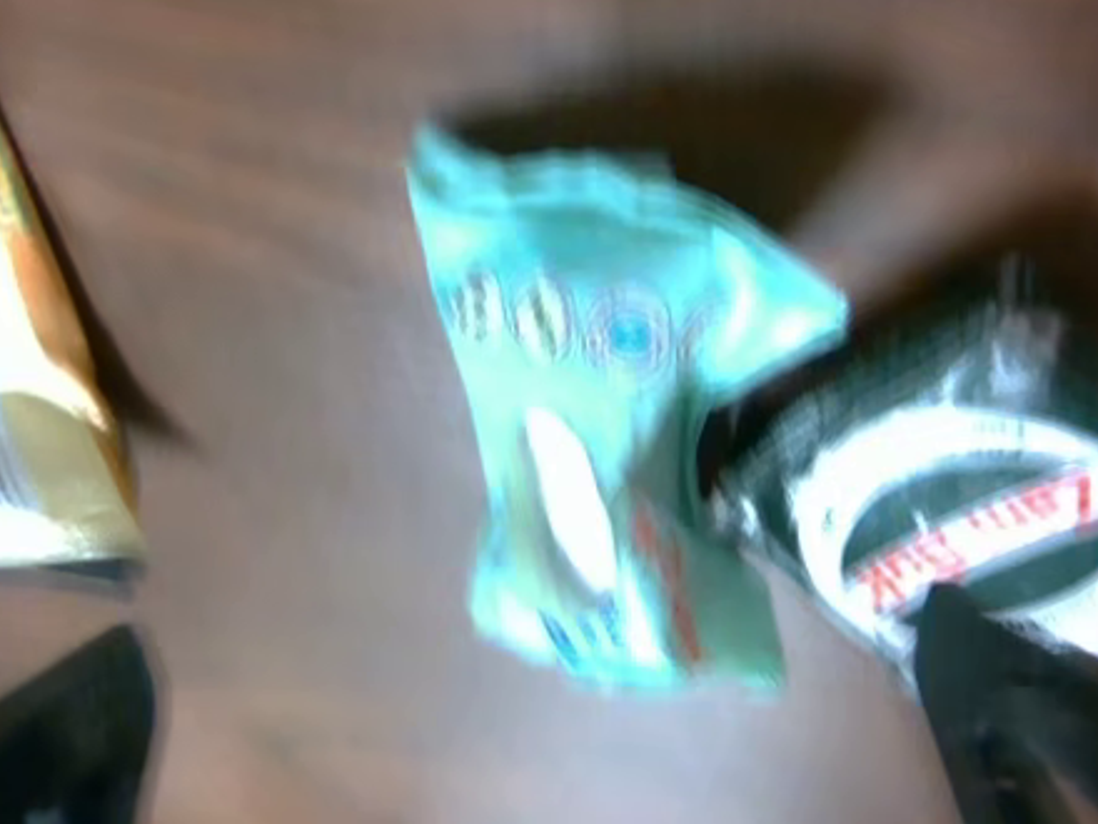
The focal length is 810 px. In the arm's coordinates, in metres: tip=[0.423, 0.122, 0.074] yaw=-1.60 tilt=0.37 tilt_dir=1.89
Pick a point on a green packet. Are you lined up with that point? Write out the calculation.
Green packet: pixel (625, 300)
Spot straight below the gripper: (611, 438)
Error right in the picture ~ 0.000 m
Error up in the picture ~ 0.024 m
Picture right, in the arm's axes = (cos(yaw), sin(yaw)) = (cos(-1.60), sin(-1.60)) = (-0.029, -1.000)
Picture up, in the arm's axes = (-sin(yaw), cos(yaw)) = (1.000, -0.029)
Move = error right * picture right + error up * picture up = 0.000 * (-0.029, -1.000) + 0.024 * (1.000, -0.029) = (0.024, -0.001) m
Goal = tip + move = (0.423, 0.122) + (0.024, -0.001) = (0.447, 0.121) m
Distance to move = sqrt(0.024**2 + (-0.001)**2) = 0.024 m
Lined up (within 0.02 m)? 0.024 >= 0.02, so no
